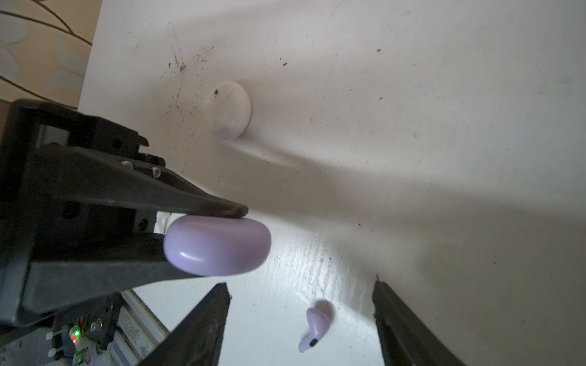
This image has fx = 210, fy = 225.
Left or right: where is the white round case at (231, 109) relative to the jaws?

Left.

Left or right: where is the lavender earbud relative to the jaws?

Right.

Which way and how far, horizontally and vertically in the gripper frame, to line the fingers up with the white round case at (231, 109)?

Left by 5.6 cm, then up by 5.8 cm.

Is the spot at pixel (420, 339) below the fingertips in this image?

Yes.

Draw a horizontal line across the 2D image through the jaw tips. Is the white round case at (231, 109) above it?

Yes.

